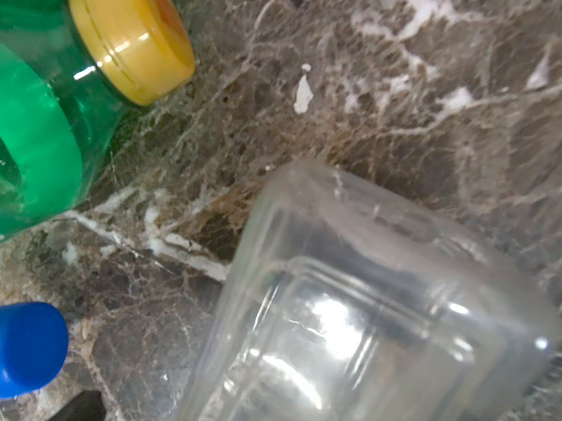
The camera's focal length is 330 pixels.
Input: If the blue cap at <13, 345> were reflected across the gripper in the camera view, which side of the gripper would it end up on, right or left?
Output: right
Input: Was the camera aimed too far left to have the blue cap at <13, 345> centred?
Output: no
